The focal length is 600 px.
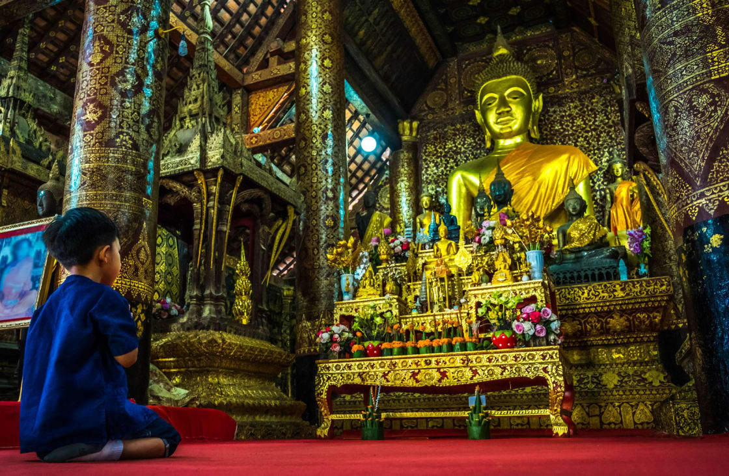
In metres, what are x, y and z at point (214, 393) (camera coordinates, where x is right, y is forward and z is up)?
(-1.16, 4.66, -1.21)

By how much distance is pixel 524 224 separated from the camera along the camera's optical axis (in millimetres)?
4793

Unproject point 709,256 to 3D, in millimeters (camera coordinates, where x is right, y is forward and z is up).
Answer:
(1435, 2496, -77)

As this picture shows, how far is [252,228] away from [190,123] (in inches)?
46.6

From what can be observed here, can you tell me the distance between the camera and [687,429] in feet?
9.50

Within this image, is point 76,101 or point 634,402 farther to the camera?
point 634,402

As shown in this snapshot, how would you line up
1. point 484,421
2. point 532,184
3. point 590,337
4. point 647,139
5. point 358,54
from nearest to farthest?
point 484,421, point 647,139, point 590,337, point 532,184, point 358,54

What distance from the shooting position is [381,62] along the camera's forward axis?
1161 centimetres

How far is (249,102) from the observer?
36.8 feet

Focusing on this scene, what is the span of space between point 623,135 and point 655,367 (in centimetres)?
659

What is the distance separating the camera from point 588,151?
11.3 m

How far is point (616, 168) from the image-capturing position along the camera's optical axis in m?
8.95

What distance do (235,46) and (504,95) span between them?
4896 millimetres

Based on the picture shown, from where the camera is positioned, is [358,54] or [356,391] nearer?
[356,391]

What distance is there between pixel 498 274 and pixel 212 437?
241cm

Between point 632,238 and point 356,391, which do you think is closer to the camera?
point 356,391

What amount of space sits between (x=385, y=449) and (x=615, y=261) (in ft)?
14.1

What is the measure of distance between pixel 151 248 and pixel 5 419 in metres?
1.35

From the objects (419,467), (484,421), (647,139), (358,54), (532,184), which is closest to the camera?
(419,467)

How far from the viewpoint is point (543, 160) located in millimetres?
9273

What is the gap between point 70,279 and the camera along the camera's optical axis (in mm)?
1782

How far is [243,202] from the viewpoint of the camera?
19.0ft

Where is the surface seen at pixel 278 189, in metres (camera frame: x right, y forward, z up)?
(-0.87, 6.05, 0.49)
